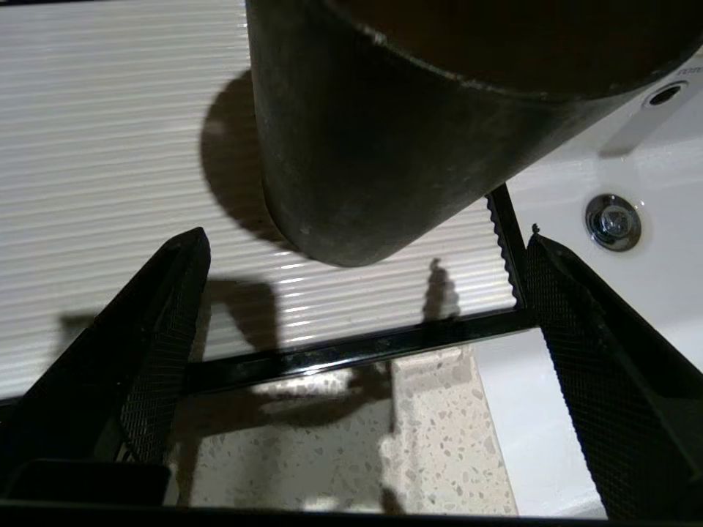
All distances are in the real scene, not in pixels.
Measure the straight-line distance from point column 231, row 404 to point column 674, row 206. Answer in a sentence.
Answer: Between point column 231, row 404 and point column 674, row 206, the distance is 44.2 cm.
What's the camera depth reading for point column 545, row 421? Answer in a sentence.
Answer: Seen from the camera, point column 545, row 421 lies at a depth of 36.7 cm.
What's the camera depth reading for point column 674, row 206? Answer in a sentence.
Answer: Measured from the camera, point column 674, row 206 is 45.1 cm away.
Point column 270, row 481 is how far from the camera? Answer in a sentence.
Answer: In this image, the depth of point column 270, row 481 is roughly 20.6 cm.
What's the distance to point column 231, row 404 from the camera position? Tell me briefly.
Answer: Point column 231, row 404 sits 21.3 cm from the camera.
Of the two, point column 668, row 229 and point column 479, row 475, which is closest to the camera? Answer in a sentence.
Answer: Between point column 668, row 229 and point column 479, row 475, the one more in the foreground is point column 479, row 475.
